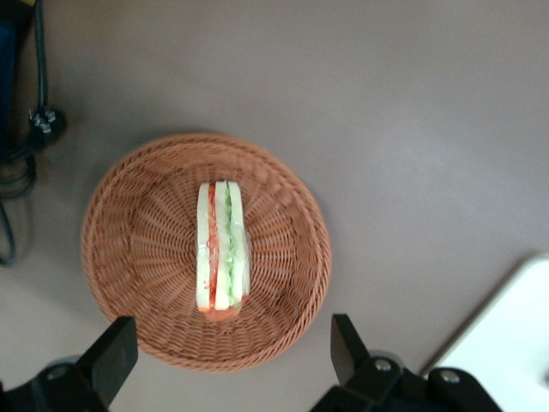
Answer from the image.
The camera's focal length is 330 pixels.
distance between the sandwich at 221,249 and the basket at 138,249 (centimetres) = 15.0
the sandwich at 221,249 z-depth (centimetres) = 34.5
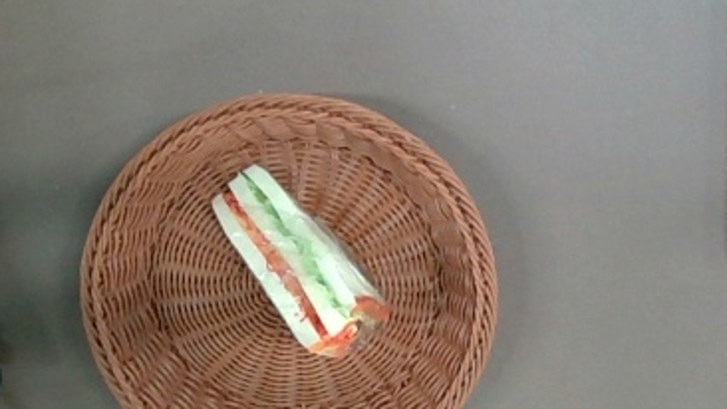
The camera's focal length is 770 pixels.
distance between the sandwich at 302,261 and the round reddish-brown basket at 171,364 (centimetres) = 16.8
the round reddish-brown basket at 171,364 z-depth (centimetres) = 58.8
